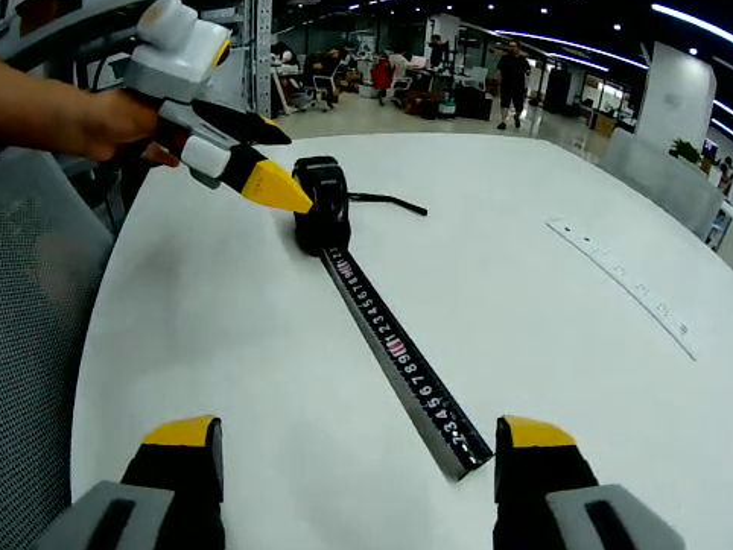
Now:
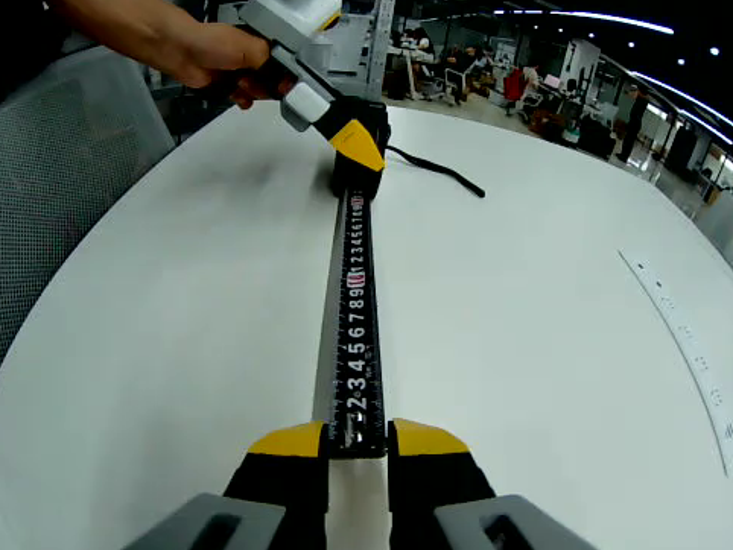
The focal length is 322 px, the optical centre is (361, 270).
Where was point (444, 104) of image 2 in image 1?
[318, 110]
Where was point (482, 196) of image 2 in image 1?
[425, 214]
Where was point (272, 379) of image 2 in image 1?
[358, 433]
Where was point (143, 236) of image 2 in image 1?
[142, 349]
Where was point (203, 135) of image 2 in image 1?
[135, 212]
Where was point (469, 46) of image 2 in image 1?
[331, 48]
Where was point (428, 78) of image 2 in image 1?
[297, 89]
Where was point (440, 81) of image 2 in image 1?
[309, 89]
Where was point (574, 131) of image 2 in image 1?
[449, 102]
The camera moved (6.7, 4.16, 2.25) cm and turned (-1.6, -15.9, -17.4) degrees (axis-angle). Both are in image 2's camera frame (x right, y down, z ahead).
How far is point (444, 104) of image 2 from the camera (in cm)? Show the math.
In image 1: (318, 110)
Lens distortion: too large to triangulate
Estimated depth ≈ 414.3 cm
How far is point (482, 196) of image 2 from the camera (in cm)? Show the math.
In image 1: (425, 214)
Lens distortion: too large to triangulate
Estimated depth ≈ 34.7 cm
